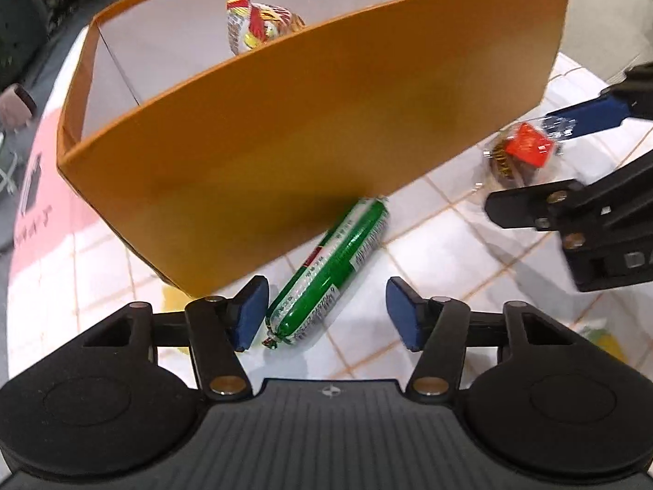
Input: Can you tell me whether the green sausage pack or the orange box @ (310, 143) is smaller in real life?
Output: The green sausage pack.
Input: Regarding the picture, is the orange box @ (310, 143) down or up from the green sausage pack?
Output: Up.
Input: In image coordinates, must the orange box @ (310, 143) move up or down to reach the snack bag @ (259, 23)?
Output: Up.
